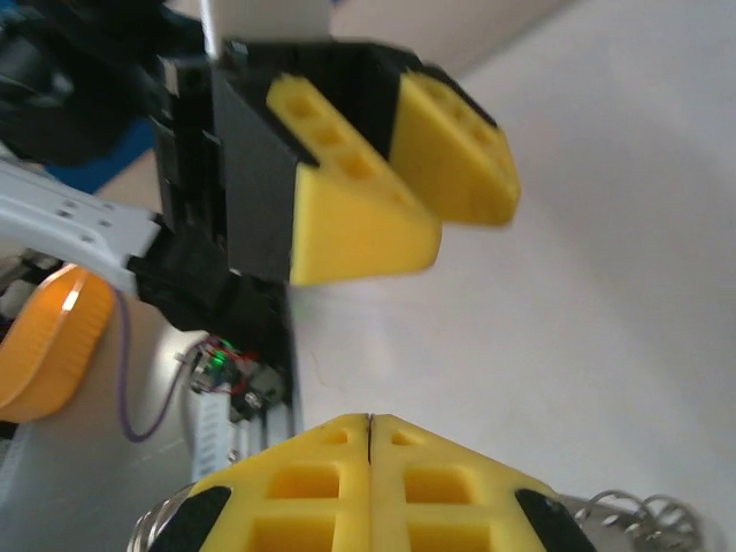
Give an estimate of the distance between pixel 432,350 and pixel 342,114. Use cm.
It's about 22.6 cm.
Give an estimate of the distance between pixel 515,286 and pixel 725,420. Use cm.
It's about 14.9 cm.
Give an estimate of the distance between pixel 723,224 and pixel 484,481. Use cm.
It's about 31.3 cm.
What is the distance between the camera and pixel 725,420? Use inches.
About 9.1 in.
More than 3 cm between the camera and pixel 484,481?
yes
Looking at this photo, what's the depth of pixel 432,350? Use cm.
The camera is 35.2 cm from pixel 432,350.
